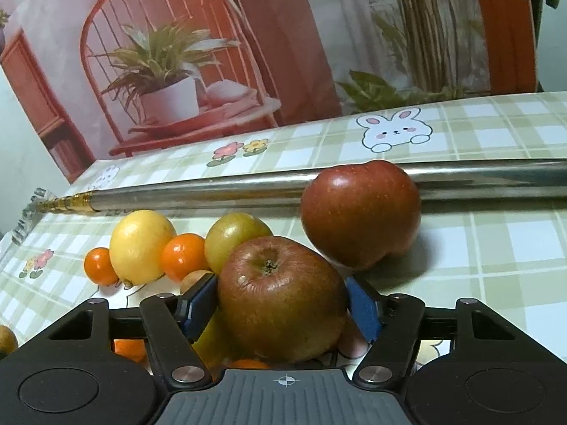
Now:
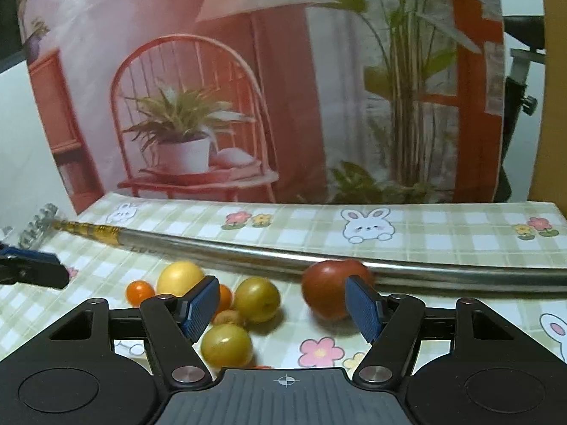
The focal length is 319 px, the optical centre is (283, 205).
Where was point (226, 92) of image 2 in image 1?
[201, 19]
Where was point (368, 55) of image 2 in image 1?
out of view
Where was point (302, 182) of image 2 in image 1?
[308, 104]
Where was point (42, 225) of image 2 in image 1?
[30, 212]
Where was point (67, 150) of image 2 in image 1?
[53, 130]
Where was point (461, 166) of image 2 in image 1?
[493, 61]
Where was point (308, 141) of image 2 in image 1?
[306, 54]
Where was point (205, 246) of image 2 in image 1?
[179, 188]
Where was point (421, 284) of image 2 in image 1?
[490, 192]
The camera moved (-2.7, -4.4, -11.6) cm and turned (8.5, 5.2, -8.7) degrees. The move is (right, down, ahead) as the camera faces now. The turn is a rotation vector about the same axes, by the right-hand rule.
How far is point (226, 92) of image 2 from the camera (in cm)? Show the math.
In image 1: (201, 19)
Lens distortion: too large to triangulate
Depth by eye ≈ 64.3 cm
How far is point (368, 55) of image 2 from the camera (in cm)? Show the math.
In image 1: out of view, so can't triangulate
Depth by eye ≈ 54.3 cm
